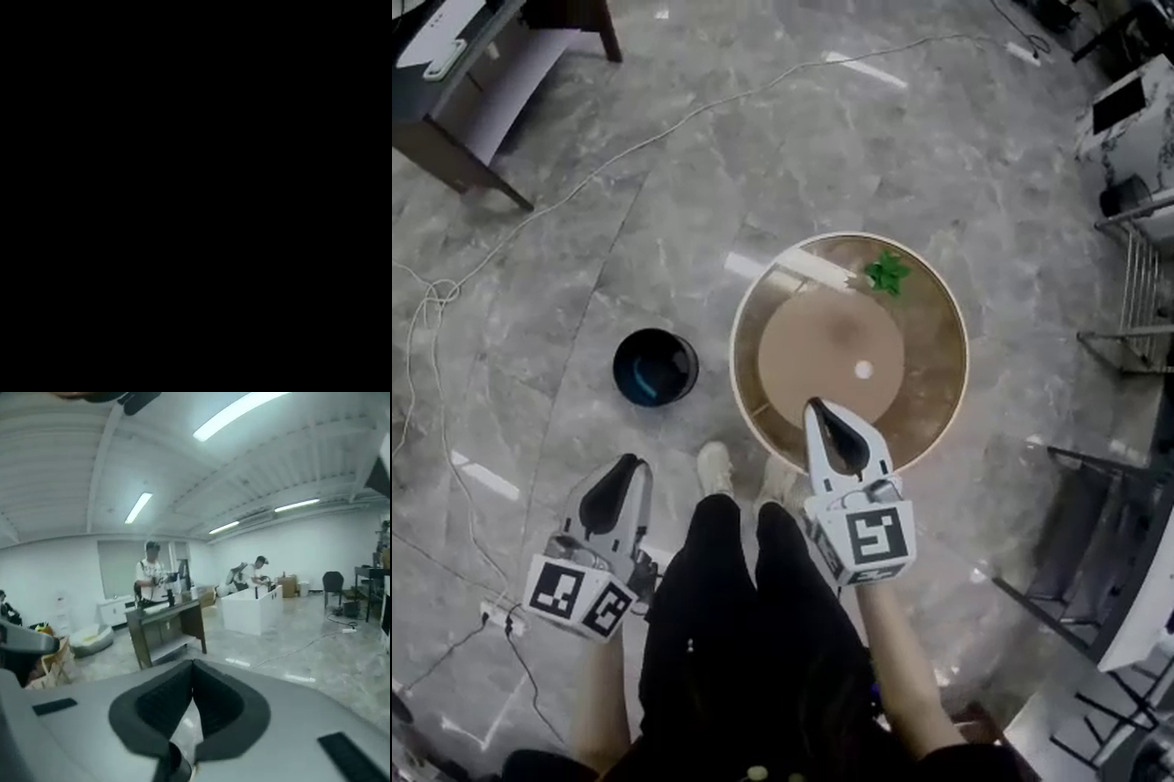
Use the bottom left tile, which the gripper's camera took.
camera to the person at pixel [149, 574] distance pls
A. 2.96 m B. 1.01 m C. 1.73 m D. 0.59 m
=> C
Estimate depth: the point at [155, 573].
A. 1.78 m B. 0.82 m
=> A
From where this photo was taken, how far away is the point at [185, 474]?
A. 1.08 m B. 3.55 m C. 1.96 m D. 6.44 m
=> C
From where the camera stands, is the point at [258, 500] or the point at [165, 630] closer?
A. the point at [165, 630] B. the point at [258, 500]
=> A
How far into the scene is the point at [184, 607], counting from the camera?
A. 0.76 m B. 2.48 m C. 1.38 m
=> C
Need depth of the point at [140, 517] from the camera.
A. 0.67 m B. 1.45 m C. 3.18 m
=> C
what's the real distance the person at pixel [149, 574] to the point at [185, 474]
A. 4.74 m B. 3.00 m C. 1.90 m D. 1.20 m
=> C
